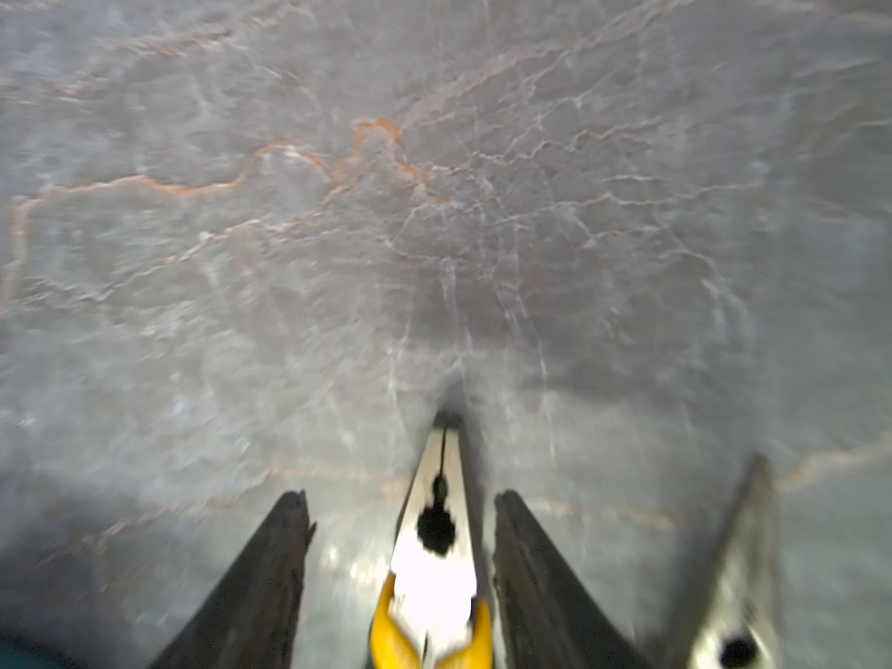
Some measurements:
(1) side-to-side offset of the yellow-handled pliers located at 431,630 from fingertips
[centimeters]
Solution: 0.9cm right
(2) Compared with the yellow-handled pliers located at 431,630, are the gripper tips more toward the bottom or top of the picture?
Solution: top
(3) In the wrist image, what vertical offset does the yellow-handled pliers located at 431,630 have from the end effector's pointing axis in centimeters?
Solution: 4.4cm down
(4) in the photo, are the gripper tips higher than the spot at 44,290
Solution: no
